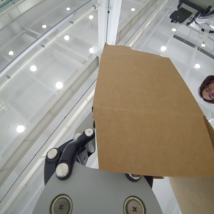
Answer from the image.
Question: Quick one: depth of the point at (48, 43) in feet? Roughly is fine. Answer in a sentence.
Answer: The camera sees the point at (48, 43) at a depth of 10 ft.

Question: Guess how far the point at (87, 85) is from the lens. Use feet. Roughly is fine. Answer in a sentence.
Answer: Judging by eye, the point at (87, 85) is 13 ft from the camera.

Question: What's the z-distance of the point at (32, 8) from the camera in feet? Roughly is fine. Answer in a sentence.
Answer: The range from the camera to the point at (32, 8) is 11 ft.

